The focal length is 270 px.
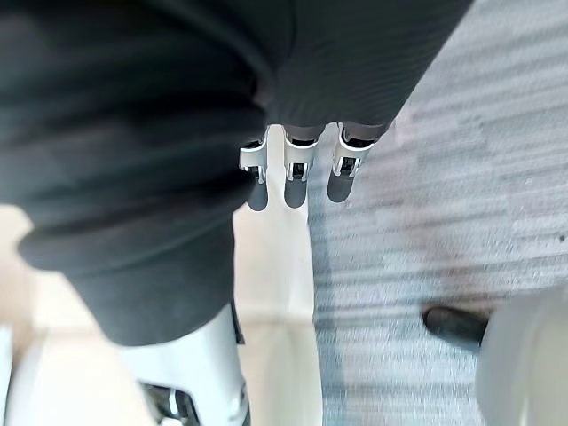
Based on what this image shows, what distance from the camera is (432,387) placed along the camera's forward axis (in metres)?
0.517

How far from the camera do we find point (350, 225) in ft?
2.033

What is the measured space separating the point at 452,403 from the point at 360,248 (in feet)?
1.092

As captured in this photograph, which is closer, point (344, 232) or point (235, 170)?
point (235, 170)

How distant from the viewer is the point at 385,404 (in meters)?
0.536

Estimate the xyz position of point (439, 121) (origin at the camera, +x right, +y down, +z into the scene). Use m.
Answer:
(0.371, -0.234, 0.613)

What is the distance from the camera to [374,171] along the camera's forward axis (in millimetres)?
636

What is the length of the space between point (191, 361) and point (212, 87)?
0.220 ft

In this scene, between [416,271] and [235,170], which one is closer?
[235,170]

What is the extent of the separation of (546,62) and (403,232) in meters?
0.486

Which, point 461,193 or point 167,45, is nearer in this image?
point 167,45

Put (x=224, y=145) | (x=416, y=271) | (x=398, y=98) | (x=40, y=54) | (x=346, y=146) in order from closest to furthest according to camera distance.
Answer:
(x=40, y=54) → (x=224, y=145) → (x=398, y=98) → (x=346, y=146) → (x=416, y=271)

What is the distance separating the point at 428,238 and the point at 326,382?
371 mm

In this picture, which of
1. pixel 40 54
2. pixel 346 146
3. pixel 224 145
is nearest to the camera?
pixel 40 54

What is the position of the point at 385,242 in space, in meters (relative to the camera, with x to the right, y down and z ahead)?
(0.236, 0.042, 0.585)

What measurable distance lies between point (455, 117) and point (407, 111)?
4.05 inches

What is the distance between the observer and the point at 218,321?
72 millimetres

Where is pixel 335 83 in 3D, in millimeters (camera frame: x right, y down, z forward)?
(16, -38, 73)

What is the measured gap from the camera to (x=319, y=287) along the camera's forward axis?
0.612 m

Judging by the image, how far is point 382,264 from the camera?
57.8cm

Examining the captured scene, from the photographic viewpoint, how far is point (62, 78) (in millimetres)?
39

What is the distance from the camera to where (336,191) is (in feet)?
0.569
